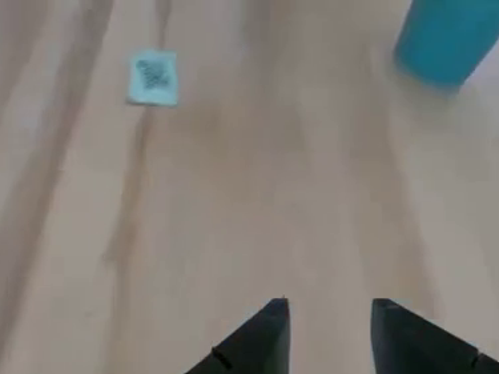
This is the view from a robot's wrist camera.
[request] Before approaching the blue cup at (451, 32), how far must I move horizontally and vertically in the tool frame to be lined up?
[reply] 128 millimeters to the right; 94 millimeters up.
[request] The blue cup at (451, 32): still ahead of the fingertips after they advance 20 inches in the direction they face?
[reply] No.
